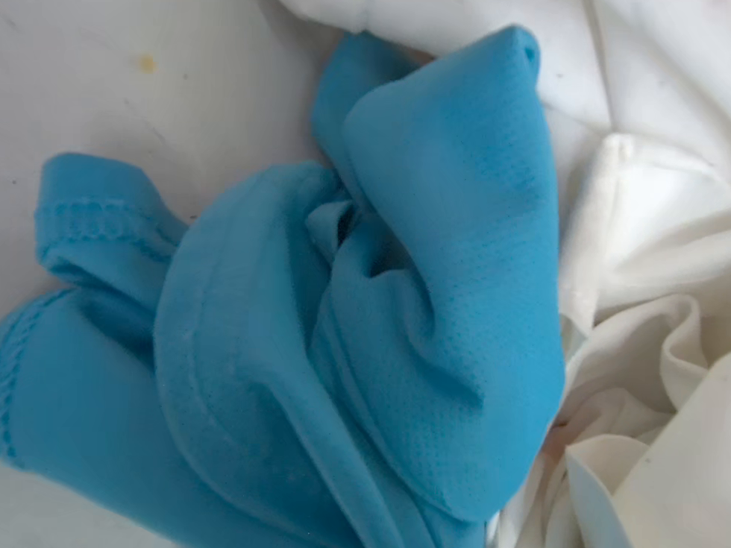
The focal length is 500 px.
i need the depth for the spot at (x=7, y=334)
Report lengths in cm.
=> ~11.5 centimeters.
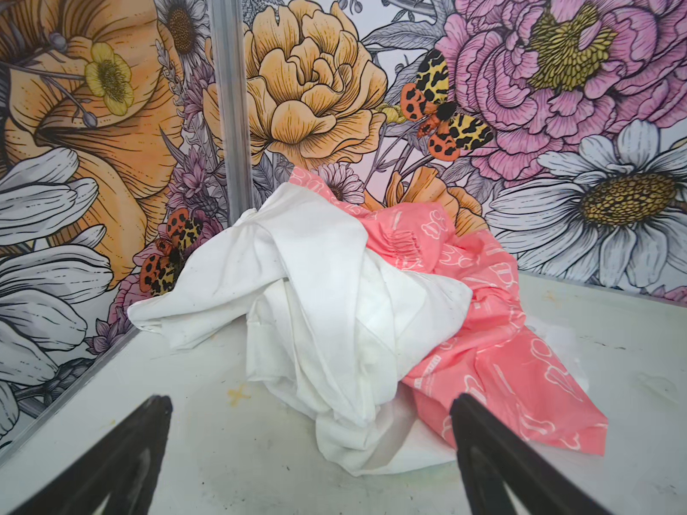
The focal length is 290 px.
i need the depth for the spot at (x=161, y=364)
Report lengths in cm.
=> ~30.0 centimeters.
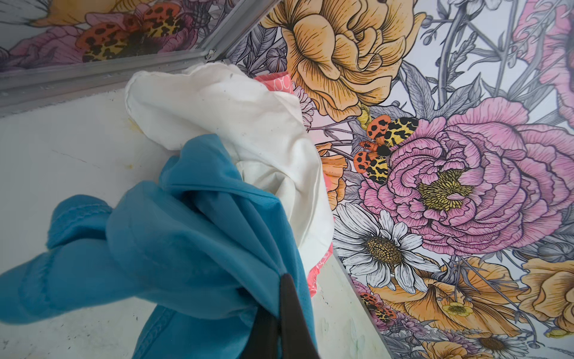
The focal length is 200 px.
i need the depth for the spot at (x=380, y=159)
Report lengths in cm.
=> ~45.2 centimeters.
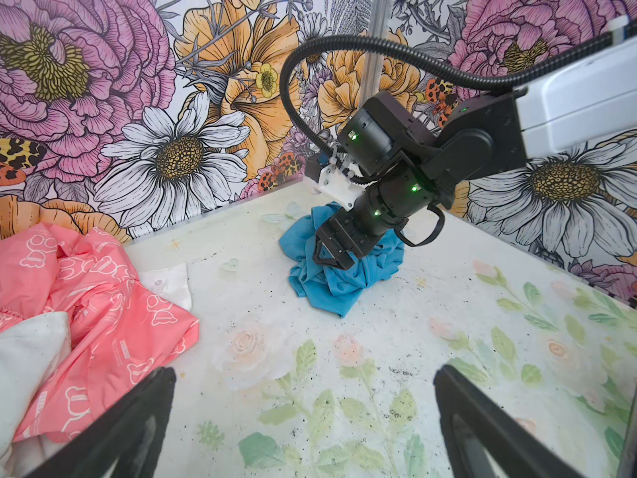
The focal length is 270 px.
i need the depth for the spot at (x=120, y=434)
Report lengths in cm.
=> ~6.4 centimeters.
